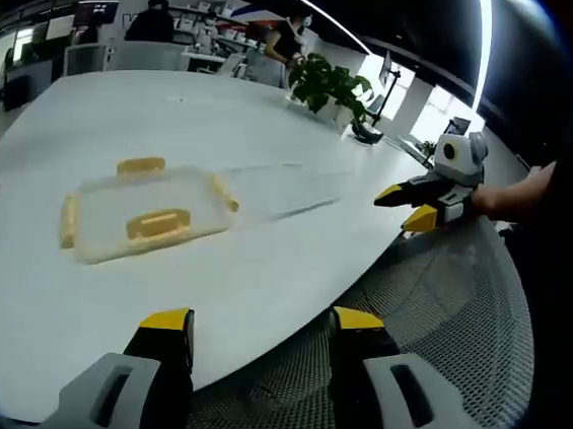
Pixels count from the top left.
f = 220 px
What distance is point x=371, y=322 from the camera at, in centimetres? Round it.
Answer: 9
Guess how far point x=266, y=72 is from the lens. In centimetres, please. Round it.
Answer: 144
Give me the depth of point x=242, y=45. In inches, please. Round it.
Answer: 163
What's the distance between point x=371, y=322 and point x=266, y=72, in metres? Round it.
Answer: 1.81
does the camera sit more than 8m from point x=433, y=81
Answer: Nope
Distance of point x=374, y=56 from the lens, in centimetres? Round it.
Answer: 475
